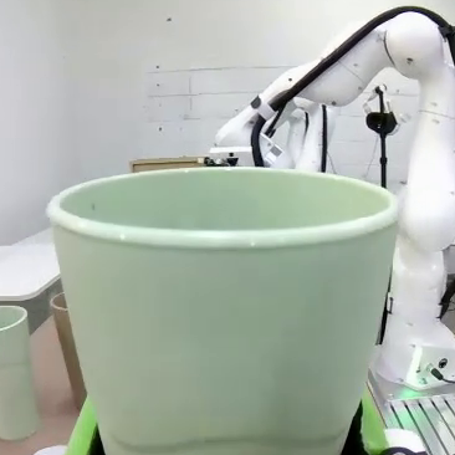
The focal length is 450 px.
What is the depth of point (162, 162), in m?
2.30
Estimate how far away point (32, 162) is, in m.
2.79
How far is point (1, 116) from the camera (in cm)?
235.7
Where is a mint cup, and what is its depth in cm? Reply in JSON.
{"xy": [224, 287], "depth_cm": 6.8}
